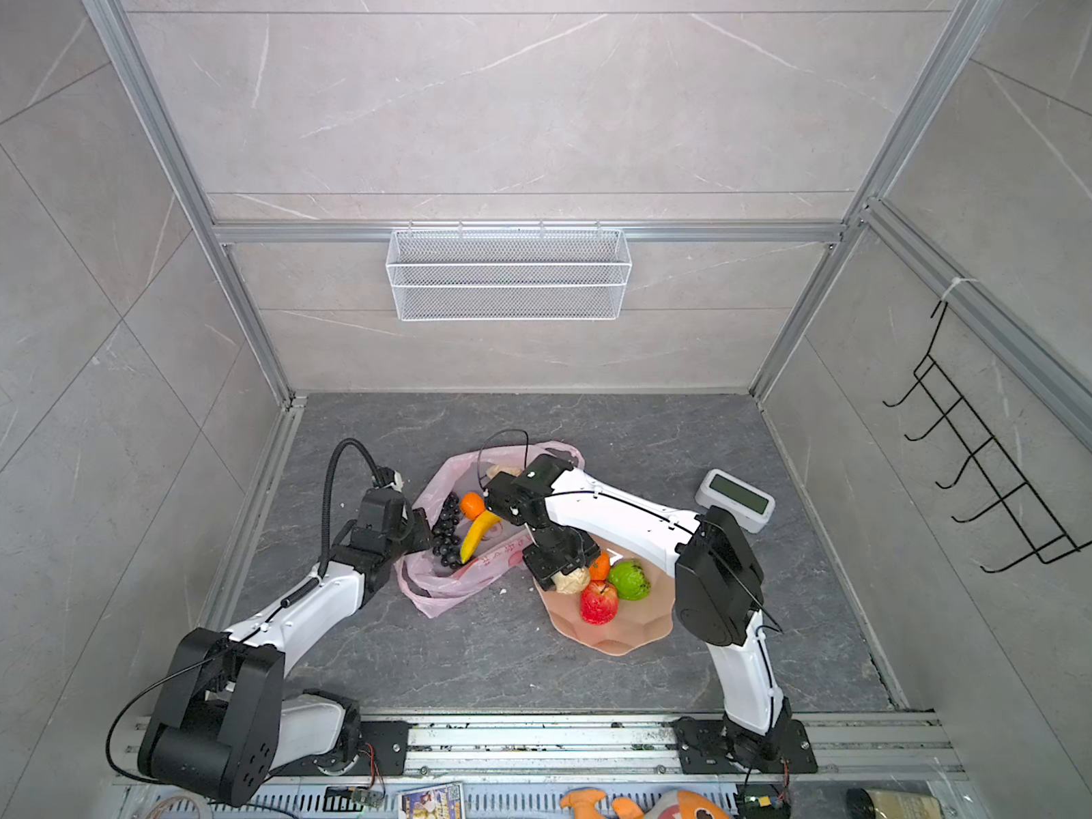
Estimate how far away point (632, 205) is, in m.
0.915
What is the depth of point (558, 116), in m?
0.799
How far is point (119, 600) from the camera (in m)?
0.738
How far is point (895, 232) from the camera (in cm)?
82.4
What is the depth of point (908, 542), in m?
0.840
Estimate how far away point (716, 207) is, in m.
0.919
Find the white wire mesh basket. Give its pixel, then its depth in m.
(431, 279), 0.901 m
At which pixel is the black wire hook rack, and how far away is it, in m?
(1014, 489), 0.637 m
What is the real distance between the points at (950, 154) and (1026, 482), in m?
0.501
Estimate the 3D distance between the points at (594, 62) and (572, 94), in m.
0.049
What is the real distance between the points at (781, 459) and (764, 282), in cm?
41.2
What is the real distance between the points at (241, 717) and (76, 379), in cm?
52.5
